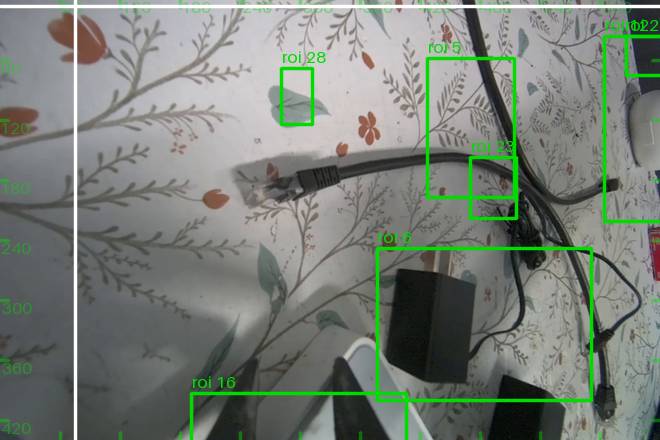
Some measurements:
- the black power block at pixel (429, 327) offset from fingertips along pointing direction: 2.8 cm.
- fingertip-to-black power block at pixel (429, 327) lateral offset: Right 6.6 cm.
